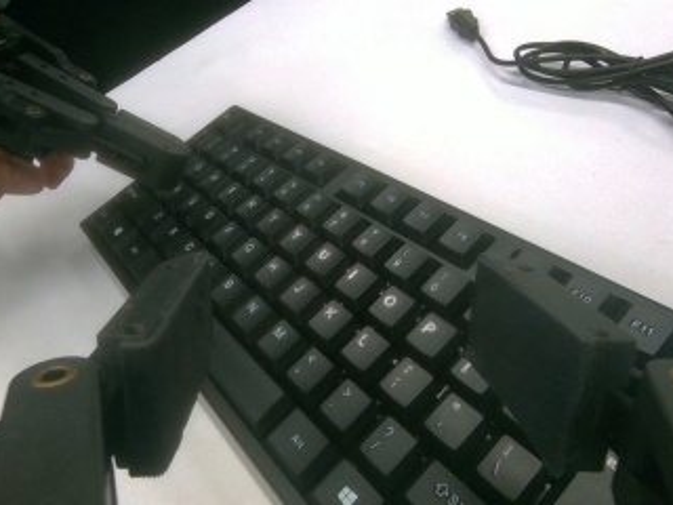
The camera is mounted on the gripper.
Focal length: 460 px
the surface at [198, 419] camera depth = 7.2 in.
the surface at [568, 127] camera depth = 9.6 in.
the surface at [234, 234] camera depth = 8.7 in.
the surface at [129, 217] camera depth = 10.1 in.
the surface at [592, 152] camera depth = 9.1 in.
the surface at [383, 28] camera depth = 14.4 in.
